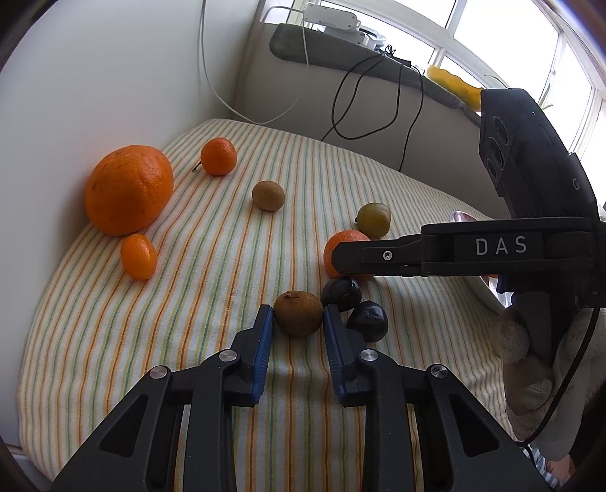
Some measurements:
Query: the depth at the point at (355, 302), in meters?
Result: About 0.131 m from the camera.
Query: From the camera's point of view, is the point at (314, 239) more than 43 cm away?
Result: No
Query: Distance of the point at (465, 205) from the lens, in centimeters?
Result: Somewhere near 37.3 cm.
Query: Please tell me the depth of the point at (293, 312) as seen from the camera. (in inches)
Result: I'd say 4.5 in.
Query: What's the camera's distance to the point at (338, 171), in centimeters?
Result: Its depth is about 27.6 cm.
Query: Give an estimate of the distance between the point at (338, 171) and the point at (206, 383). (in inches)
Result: I'd say 10.6 in.
